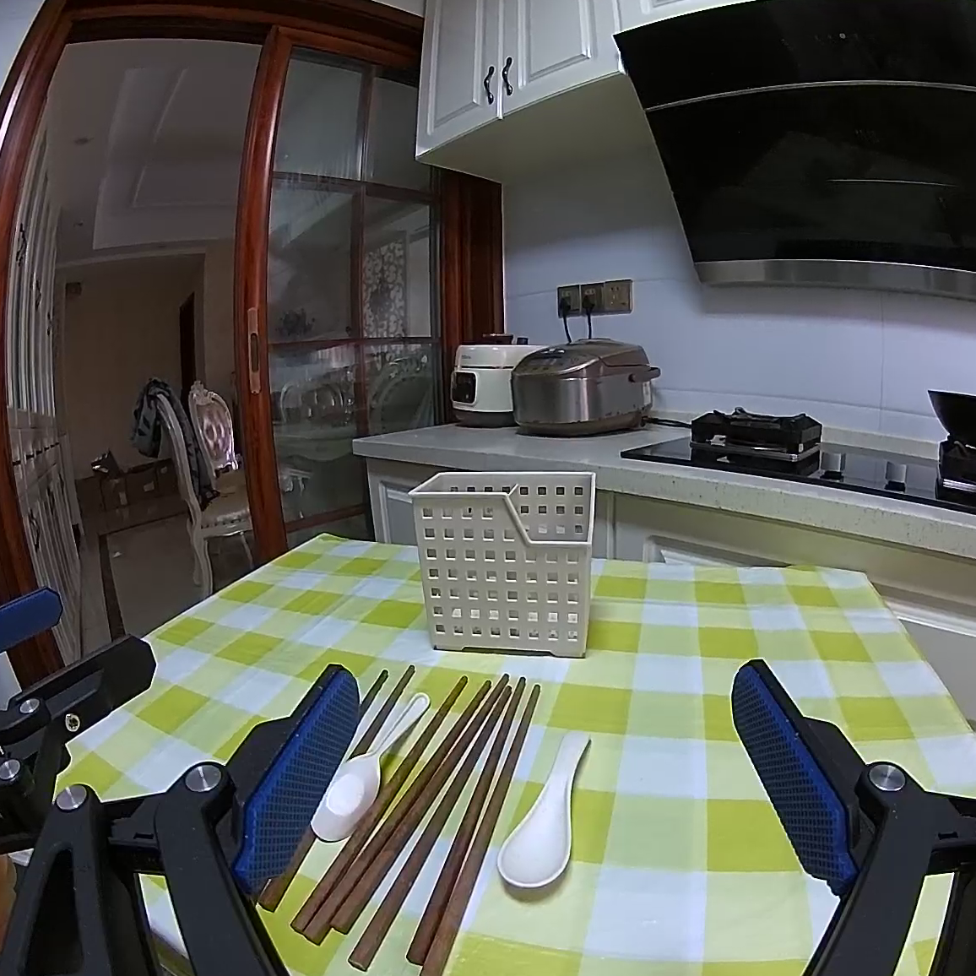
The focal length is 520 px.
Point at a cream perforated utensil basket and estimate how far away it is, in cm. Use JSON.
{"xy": [506, 583], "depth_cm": 43.4}
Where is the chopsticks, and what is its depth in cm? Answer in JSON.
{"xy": [397, 783], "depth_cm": 29.8}
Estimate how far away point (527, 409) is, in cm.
116.4
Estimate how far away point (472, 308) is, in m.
1.642
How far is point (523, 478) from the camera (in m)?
0.484
